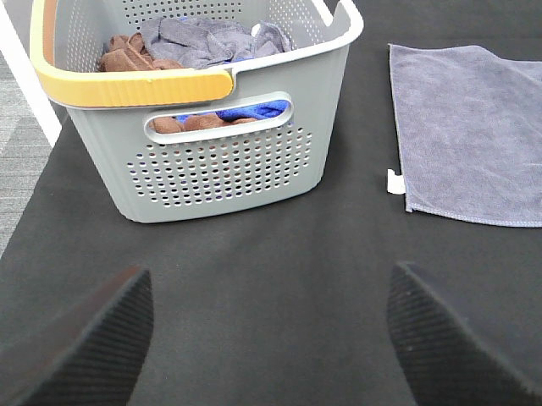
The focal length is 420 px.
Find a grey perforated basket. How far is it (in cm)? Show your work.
Pixel: (209, 172)
Edges: (69, 111), (335, 111)
Span in the image = 335 - 69 = 266 px
Actual span ≈ 22.5 cm
Distance = focal length · actual span / span in the image = 420 · 22.5 / 266 = 35.5 cm
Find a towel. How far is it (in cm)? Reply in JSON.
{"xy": [467, 103], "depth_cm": 58.2}
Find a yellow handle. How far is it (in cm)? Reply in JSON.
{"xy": [157, 88], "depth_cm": 29.6}
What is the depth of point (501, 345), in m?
0.076
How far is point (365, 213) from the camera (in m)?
0.453
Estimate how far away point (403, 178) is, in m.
0.484
